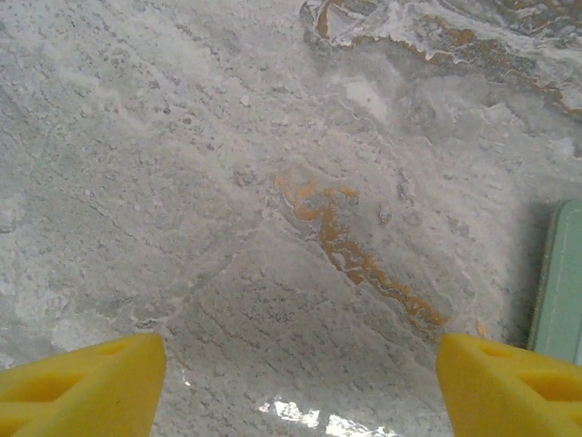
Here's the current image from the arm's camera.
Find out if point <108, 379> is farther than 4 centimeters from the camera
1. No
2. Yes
2.
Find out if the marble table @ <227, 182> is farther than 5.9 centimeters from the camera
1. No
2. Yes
2.
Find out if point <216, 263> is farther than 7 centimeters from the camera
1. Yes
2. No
1.
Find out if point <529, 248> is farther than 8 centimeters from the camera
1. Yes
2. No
1.
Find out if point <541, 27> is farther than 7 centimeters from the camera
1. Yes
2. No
1.
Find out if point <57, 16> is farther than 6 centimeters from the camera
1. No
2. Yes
2.
